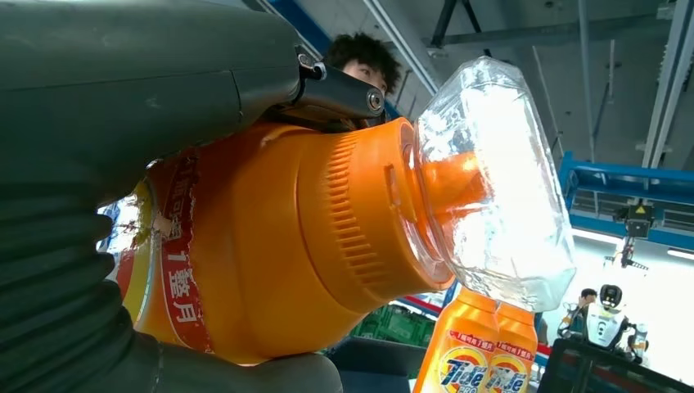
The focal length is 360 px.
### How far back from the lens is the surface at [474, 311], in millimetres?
roughly 547 millimetres

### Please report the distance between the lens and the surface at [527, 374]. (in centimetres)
roughly 54.8 centimetres

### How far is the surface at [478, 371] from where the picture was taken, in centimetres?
roughly 53.3 centimetres

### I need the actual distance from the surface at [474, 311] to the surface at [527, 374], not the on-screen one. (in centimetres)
roughly 13.0 centimetres

